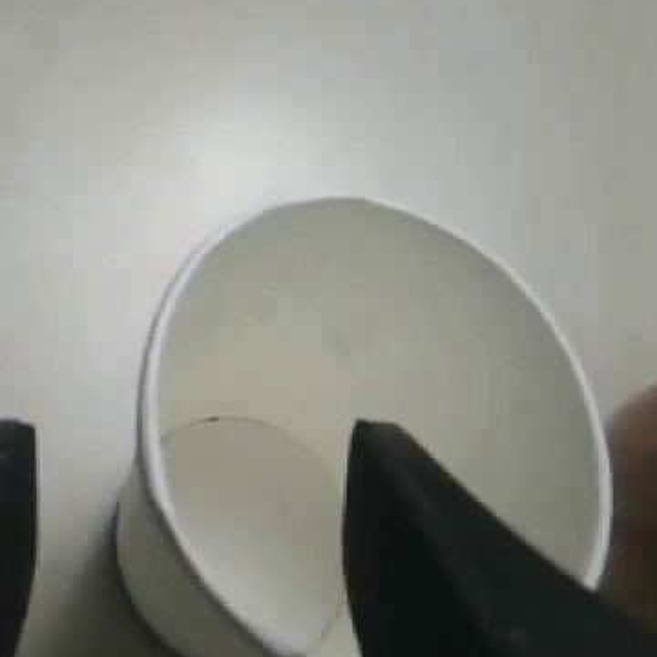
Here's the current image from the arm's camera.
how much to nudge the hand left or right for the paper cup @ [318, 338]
Right 2.5 centimeters.
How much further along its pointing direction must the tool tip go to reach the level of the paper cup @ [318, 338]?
6.0 centimeters.
